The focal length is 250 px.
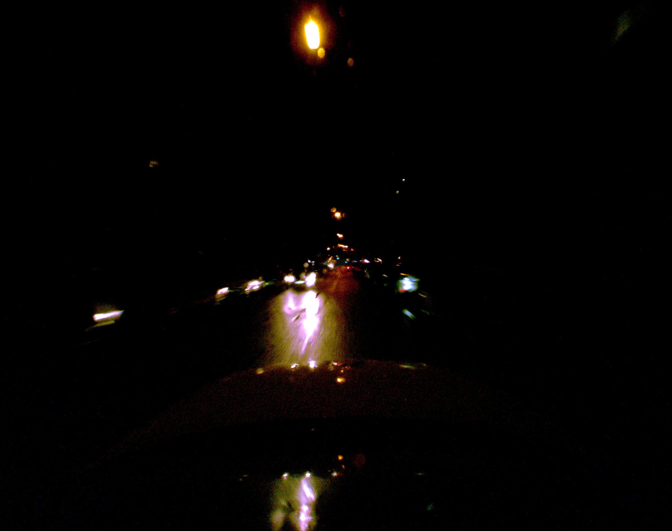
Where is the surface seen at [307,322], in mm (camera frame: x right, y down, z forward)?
(-901, 1541, 6726)

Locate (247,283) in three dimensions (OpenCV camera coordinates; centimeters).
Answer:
(-497, 100, 1345)

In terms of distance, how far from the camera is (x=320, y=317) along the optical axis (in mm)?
7382

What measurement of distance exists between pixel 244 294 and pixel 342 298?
5317 millimetres

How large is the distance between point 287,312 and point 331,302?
2769 millimetres

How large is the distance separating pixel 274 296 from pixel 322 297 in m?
2.34

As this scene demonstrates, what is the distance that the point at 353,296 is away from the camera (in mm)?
12358

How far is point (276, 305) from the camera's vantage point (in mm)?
9454

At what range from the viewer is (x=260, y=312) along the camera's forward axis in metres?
8.03

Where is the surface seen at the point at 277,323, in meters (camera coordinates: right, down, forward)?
(-1.68, 1.55, 6.68)

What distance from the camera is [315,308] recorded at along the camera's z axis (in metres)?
9.06

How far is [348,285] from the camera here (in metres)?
19.4

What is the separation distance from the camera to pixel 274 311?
8.28 meters

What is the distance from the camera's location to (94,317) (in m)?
5.02

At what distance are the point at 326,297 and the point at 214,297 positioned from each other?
4.76 meters

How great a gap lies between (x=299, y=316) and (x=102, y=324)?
4.36m

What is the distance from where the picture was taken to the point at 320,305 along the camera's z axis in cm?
956
